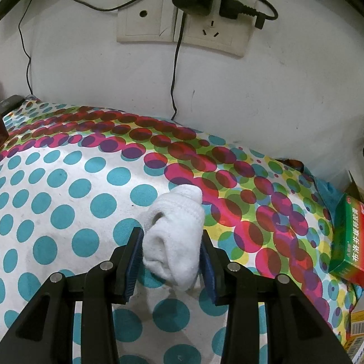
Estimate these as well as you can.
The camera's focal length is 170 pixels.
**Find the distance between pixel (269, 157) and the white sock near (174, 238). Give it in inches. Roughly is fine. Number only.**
8

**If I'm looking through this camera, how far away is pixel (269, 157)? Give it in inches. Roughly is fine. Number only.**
9

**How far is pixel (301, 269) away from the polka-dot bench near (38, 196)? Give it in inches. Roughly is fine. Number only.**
11

